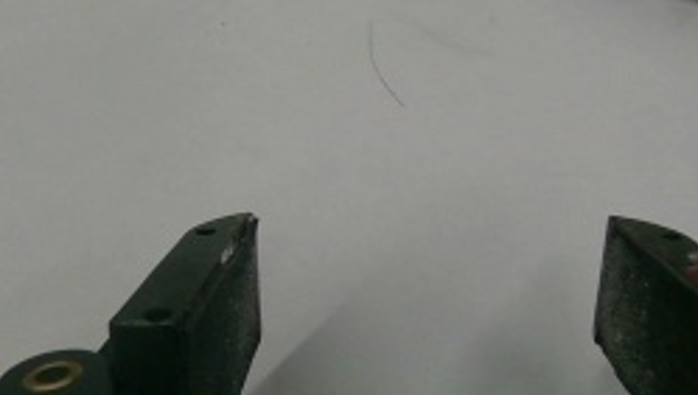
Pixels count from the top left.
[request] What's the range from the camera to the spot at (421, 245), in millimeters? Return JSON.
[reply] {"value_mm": 129}
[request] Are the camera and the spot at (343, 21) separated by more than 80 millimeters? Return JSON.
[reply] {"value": true}
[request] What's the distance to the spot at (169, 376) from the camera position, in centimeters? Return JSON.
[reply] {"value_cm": 6.6}
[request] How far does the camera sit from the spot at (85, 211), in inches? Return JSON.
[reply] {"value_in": 5.4}
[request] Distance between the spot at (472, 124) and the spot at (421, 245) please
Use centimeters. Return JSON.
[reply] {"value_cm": 3.8}
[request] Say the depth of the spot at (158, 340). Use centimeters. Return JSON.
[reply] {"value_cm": 6.6}
